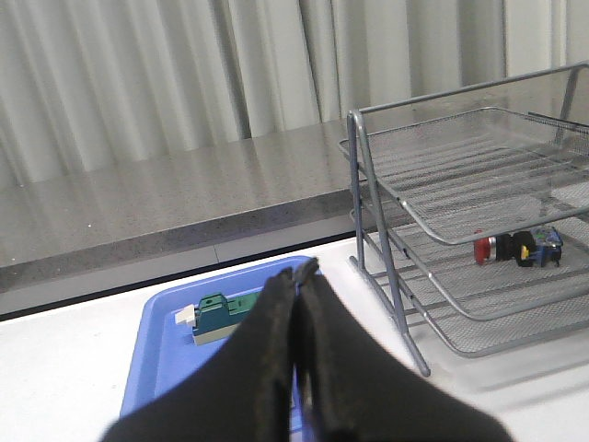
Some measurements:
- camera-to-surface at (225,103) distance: 4.2 ft
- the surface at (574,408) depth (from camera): 1.3 ft
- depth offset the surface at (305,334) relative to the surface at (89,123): -3.8 ft
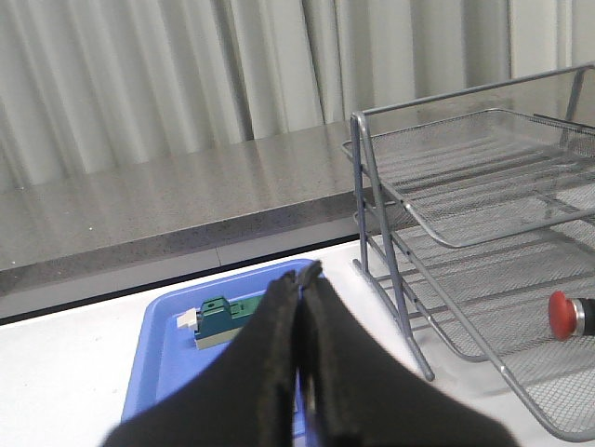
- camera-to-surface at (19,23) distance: 3.8 ft
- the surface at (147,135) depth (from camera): 4.2 ft
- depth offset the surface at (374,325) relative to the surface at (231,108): -2.3 ft
